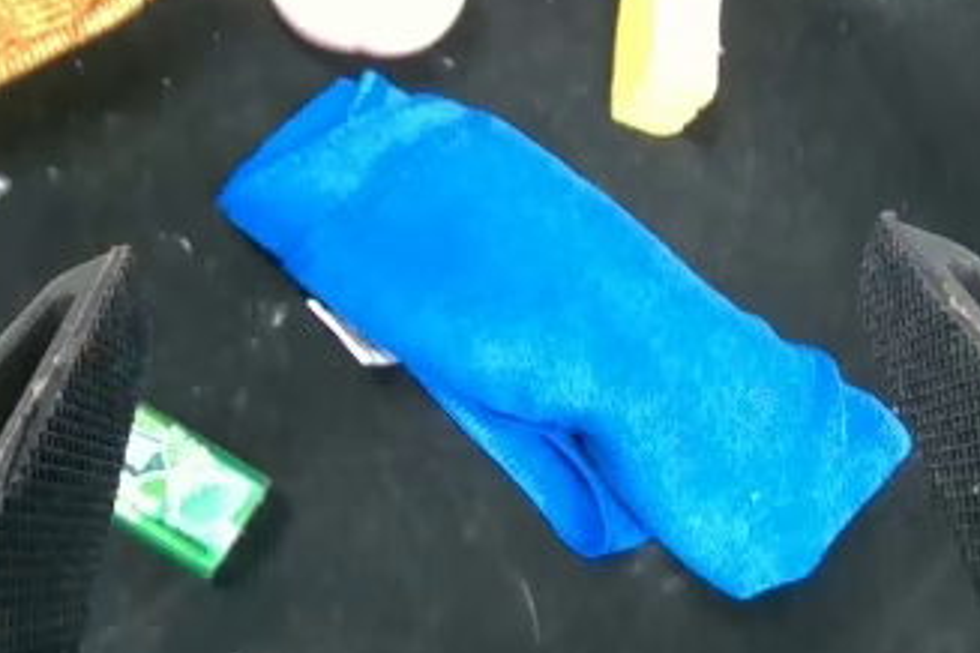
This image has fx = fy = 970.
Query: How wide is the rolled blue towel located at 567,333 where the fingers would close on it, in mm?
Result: 82
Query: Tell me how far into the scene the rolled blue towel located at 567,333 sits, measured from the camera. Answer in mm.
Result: 266
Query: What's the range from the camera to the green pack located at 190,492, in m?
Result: 0.254
